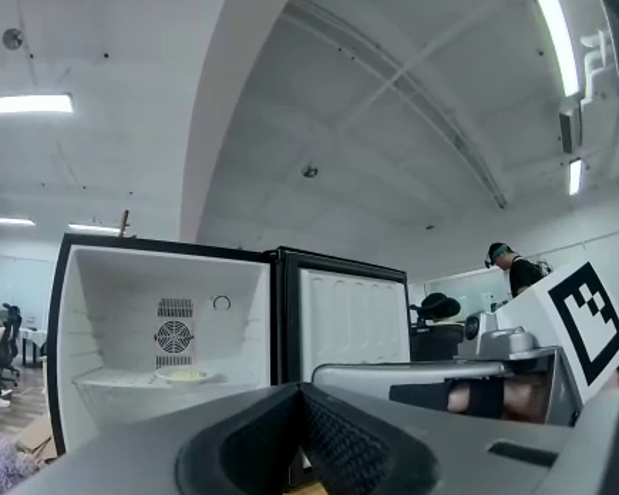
From where this photo was taken, how far away is the surface at <409, 121>? 8.4 feet.
i need the depth for the plate at <181, 379> 1.0 feet.
Guess how far the surface at <263, 121> is from the lens. 8.1 feet.
Find the distance between the surface at <343, 296> and the camera. 1.5 feet.
Which is nearest the camera out of the surface at <400, 252> and the surface at <316, 457>? The surface at <316, 457>.
What's the distance from my viewpoint to the surface at <369, 199>? 13.1 feet.
